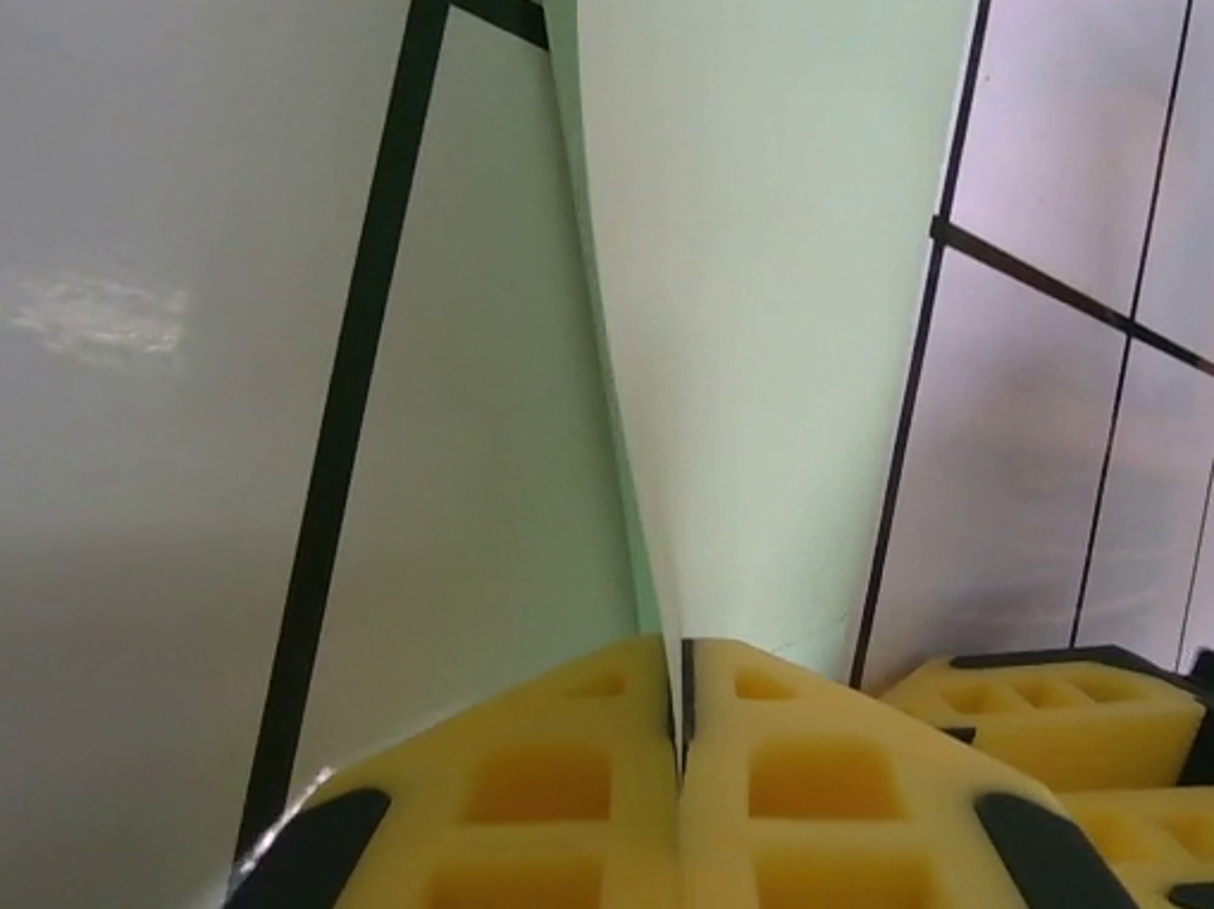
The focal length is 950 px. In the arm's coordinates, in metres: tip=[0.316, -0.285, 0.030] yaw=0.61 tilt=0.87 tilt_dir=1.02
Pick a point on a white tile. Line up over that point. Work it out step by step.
White tile: at (151, 75)
Going straight down, the gripper lands at: (552, 625)
Offset right in the picture ≈ -0.038 m
Offset up in the picture ≈ 0.057 m
Picture right, in the arm's axes = (cos(yaw), sin(yaw)) = (cos(0.61), sin(0.61)) = (0.820, 0.573)
Picture up, in the arm's axes = (-sin(yaw), cos(yaw)) = (-0.573, 0.820)
Move = offset right × picture right + offset up × picture up = -0.038 × (0.820, 0.573) + 0.057 × (-0.573, 0.820) = (-0.064, 0.025) m
Target = tip + move = (0.316, -0.285) + (-0.064, 0.025) = (0.252, -0.260) m
Distance to move = √((-0.064)² + 0.025²) = 0.069 m
Lined up to begin with (within 0.02 m)? 0.069 ≥ 0.02, so no
